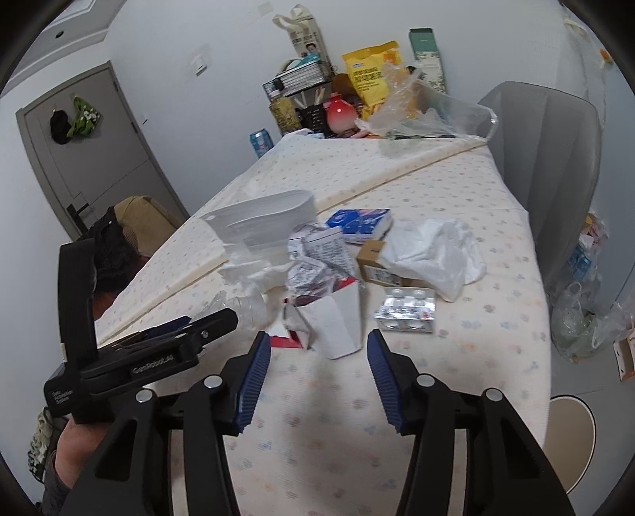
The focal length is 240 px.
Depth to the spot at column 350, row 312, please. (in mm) 174 millimetres
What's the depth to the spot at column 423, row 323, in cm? 15.5 centimetres
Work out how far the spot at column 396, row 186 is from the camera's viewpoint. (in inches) 13.4 inches
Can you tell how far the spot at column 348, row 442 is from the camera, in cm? 12.9 centimetres
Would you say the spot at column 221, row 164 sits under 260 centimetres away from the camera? Yes
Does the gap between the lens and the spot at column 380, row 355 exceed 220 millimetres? No
